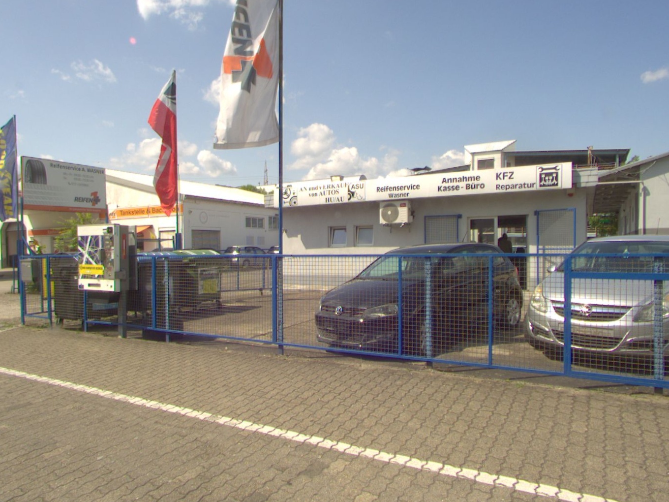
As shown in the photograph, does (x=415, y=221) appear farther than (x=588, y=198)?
Yes

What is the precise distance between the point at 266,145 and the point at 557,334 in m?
4.04

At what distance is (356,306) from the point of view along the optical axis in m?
5.76

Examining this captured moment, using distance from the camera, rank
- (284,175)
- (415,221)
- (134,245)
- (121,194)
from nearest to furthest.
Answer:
(284,175), (134,245), (415,221), (121,194)

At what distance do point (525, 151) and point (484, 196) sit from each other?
213ft

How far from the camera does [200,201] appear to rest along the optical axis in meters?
30.7

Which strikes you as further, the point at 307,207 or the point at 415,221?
the point at 307,207

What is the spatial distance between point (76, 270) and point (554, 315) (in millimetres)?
7588

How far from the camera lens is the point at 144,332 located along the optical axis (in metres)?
7.68

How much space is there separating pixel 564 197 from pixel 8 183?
18102mm

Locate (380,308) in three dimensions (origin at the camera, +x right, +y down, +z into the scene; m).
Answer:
(0.54, 0.65, 5.73)

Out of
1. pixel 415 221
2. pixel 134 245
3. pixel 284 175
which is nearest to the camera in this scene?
pixel 284 175

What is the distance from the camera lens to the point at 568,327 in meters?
4.78

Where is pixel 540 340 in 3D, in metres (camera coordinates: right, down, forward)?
(2.44, 1.03, 5.95)

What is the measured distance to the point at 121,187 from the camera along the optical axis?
3206 centimetres

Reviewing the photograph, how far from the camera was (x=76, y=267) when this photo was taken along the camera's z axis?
8528 millimetres

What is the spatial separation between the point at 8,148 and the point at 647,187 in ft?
105

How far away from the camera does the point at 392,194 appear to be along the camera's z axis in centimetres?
1469

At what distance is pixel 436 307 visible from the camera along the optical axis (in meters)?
5.33

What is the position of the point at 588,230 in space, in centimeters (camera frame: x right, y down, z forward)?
(656, -51, 1312)

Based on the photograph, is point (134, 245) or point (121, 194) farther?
point (121, 194)

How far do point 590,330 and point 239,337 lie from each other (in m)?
4.99

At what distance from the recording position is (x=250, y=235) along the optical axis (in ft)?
116
